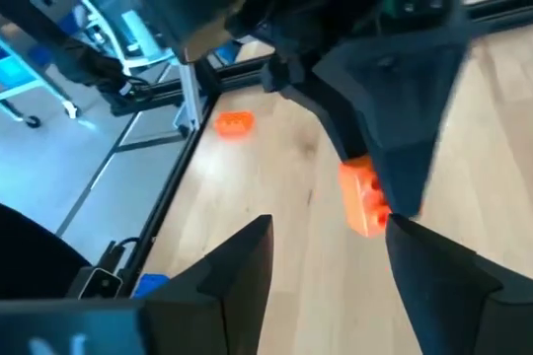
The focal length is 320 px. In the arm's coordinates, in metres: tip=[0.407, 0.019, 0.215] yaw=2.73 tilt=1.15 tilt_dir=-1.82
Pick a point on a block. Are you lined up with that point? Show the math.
Block: pixel (363, 206)
Spot straight below the gripper: below the image
Error right in the image ≈ 0.007 m
Error up in the image ≈ 0.032 m
Image right, in the arm's axes = (cos(yaw), sin(yaw)) = (cos(2.73), sin(2.73)) = (-0.916, 0.400)
Image up, in the arm's axes = (-sin(yaw), cos(yaw)) = (-0.400, -0.916)
Move = error right × image right + error up × image up = 0.007 × (-0.916, 0.400) + 0.032 × (-0.400, -0.916) = (-0.019, -0.027) m
Target = tip + move = (0.407, 0.019) + (-0.019, -0.027) = (0.388, -0.008) m
Distance to move = √((-0.019)² + (-0.027)²) = 0.033 m
Lined up (within 0.02 m)? 0.033 ≥ 0.02, so no
